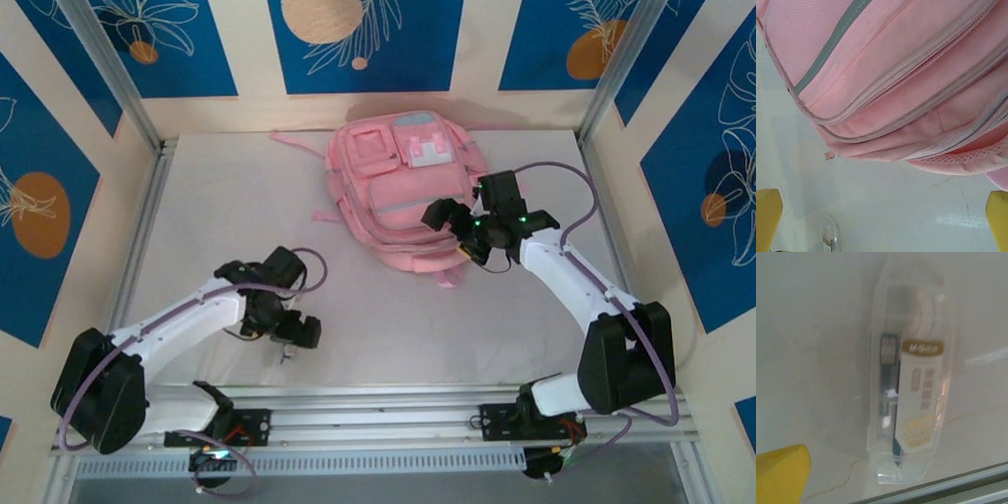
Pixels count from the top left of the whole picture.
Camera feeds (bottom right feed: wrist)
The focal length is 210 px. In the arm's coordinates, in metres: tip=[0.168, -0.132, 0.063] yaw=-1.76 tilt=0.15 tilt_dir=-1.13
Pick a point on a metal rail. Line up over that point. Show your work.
Metal rail: at (978, 486)
Where the gripper would land: (906, 417)
Gap right in the image ≈ 0.061 m
Gap up in the image ≈ -0.083 m
Image right, in the arm's axes = (cos(yaw), sin(yaw)) = (cos(-1.76), sin(-1.76)) = (-0.188, -0.982)
Image up, in the arm's axes = (-sin(yaw), cos(yaw)) = (0.982, -0.188)
Move = gap right · image right + gap up · image up = 0.061 · (-0.188, -0.982) + (-0.083) · (0.982, -0.188) = (-0.093, -0.044) m
Goal = tip + move = (0.168, -0.132) + (-0.093, -0.044) = (0.075, -0.176) m
Length of the move = √((-0.093)² + (-0.044)²) = 0.103 m
Lined up to begin with (within 0.02 m)? 0.103 ≥ 0.02, so no
